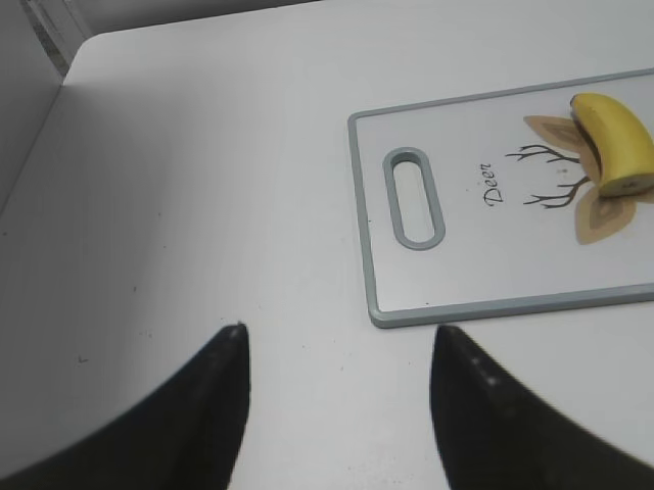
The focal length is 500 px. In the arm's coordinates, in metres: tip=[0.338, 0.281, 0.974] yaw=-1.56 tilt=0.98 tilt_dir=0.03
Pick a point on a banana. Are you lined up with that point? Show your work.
Banana: at (620, 138)
Where the gripper would land, going straight down: below the picture
Gap right in the picture: about 0.214 m
Gap up in the picture: about 0.241 m
Picture right, in the arm's axes = (cos(yaw), sin(yaw)) = (cos(-1.56), sin(-1.56)) = (0.011, -1.000)
Picture up, in the arm's axes = (-sin(yaw), cos(yaw)) = (1.000, 0.011)
Move = gap right * picture right + gap up * picture up = 0.214 * (0.011, -1.000) + 0.241 * (1.000, 0.011) = (0.243, -0.211) m
New position = tip + move = (0.338, 0.281) + (0.243, -0.211) = (0.581, 0.070) m
Distance to move = sqrt(0.243^2 + (-0.211)^2) = 0.322 m
Lined up (within 0.02 m)? 0.322 >= 0.02, so no
